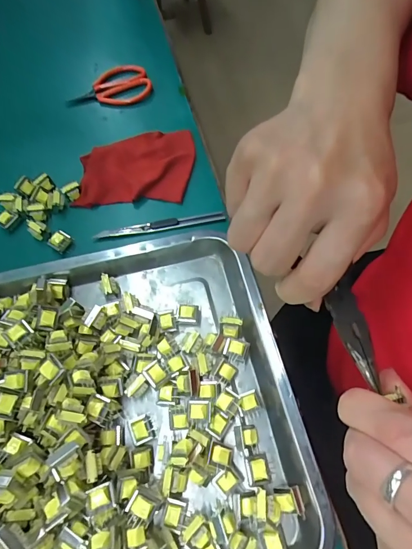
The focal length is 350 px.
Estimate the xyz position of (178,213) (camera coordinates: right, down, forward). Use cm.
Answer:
(-3.1, -6.8, 38.4)

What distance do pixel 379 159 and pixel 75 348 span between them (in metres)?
0.259

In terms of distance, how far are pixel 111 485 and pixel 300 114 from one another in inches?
10.33

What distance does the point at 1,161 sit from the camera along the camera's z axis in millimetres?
726

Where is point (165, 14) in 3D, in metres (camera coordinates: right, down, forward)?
(-0.195, -1.242, 1.644)

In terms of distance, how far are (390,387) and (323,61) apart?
7.04 inches

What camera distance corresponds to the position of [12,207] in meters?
0.375

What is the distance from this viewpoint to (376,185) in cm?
15.4

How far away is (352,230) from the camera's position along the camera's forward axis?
0.516 feet

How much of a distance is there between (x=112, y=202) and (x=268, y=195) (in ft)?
0.860

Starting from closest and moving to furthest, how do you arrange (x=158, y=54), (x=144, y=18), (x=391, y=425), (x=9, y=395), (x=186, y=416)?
(x=391, y=425)
(x=9, y=395)
(x=186, y=416)
(x=158, y=54)
(x=144, y=18)

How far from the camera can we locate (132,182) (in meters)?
0.391

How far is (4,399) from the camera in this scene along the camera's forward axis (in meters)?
0.238

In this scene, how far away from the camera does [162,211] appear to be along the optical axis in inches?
15.30

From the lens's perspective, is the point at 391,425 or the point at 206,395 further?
the point at 206,395

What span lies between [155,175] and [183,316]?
17.7 cm

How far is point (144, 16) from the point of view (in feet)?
1.797

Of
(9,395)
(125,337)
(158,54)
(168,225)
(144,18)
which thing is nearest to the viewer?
(9,395)

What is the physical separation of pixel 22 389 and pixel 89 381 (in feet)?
0.155

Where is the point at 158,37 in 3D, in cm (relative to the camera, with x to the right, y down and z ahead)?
(-7.3, -36.2, 52.6)

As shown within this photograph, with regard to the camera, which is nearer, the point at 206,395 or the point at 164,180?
the point at 206,395

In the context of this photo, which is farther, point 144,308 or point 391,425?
point 144,308

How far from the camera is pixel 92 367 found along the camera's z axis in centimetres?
27.0
